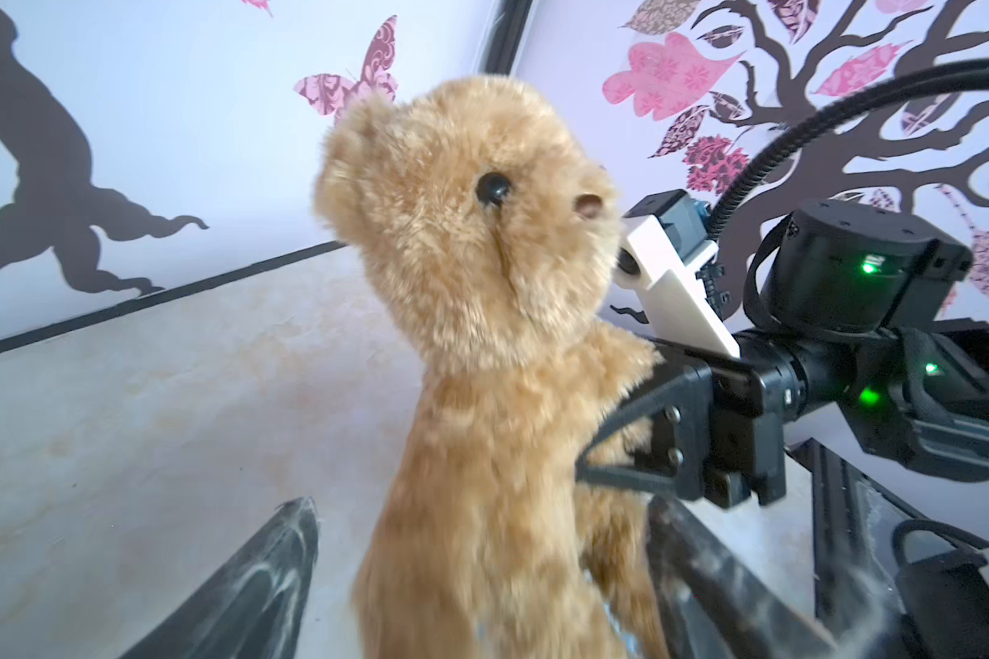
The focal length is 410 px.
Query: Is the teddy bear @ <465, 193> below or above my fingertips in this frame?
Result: In the frame, the teddy bear @ <465, 193> is above the fingertips.
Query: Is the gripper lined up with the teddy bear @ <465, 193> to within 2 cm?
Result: no
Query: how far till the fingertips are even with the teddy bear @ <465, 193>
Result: Depth-wise, along the approach, the teddy bear @ <465, 193> lies in front of the fingers by 8.0 cm.
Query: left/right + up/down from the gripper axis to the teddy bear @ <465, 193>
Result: To center the teddy bear @ <465, 193> on the tool axis, the gripper moves 0.2 cm to the left and 5.3 cm up.
